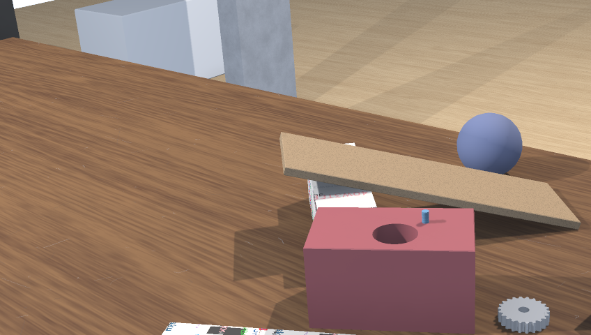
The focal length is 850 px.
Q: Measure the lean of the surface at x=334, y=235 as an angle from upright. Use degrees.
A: 90°
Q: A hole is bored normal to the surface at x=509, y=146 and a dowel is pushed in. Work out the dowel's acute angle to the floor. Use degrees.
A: 14°
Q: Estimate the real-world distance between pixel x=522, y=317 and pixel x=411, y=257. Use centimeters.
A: 8.2 centimeters
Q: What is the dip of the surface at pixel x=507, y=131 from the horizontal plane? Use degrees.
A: 49°
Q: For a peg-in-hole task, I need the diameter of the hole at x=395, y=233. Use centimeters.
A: 2.9 centimeters
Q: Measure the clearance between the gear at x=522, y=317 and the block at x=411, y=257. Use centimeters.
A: 1.5 centimeters
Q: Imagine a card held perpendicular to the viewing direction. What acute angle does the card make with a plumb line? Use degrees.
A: 22°
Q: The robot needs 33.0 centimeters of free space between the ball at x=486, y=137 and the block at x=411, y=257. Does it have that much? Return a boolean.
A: false
